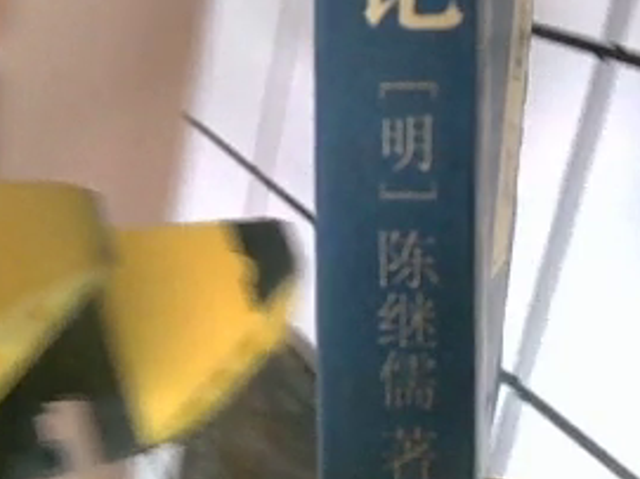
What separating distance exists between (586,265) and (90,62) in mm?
359

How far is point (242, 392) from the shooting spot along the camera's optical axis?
16.36 inches

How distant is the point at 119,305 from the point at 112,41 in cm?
32.5

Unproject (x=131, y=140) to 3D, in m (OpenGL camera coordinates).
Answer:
(-0.109, 0.058, -0.550)

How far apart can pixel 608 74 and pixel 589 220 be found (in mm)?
39

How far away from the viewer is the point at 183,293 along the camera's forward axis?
0.748 feet

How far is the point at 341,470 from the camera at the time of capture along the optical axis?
5.3cm

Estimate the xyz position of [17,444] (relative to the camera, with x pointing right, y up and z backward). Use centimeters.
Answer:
(-6.9, -4.7, -22.0)

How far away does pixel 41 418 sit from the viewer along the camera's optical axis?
233mm

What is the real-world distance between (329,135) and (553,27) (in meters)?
0.226

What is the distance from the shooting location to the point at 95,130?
542mm

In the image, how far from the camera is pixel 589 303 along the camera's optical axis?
247mm

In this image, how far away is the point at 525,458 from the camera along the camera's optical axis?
269mm

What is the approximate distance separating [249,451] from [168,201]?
19.9cm

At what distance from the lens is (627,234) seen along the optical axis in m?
0.235

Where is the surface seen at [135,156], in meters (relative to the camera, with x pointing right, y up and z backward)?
(-0.108, 0.049, -0.555)

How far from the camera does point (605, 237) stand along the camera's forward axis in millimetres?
241
